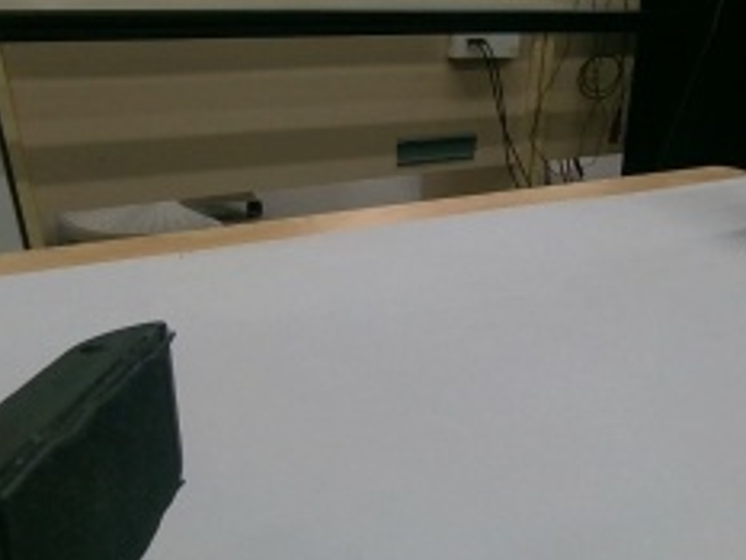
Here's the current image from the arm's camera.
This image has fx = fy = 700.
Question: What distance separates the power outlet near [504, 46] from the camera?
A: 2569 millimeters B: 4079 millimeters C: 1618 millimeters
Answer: C: 1618 millimeters

